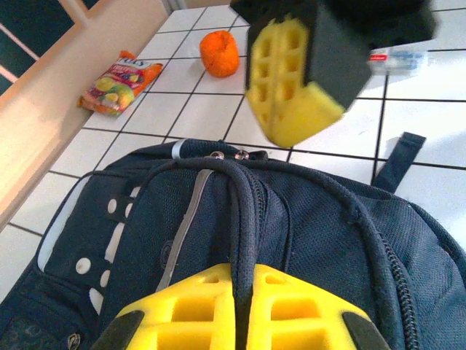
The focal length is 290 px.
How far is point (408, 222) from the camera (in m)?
0.108
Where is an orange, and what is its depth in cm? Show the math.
Location: (220, 53)
Opposite edges: (213, 32), (226, 76)
Apparent size = √((226 − 213)² + (76 − 32)²) = 46 px
Real size ≈ 7.5 cm
Distance from the camera = focal length × real size ÷ apparent size = 290 × 7.5 ÷ 46 = 47.3 cm
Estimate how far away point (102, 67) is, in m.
0.600
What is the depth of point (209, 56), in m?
0.474
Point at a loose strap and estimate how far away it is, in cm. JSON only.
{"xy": [397, 156], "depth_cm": 32.2}
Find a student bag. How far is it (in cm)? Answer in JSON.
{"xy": [320, 249], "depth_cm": 9.7}
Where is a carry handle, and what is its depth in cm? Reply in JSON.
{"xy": [244, 219], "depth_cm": 8.4}
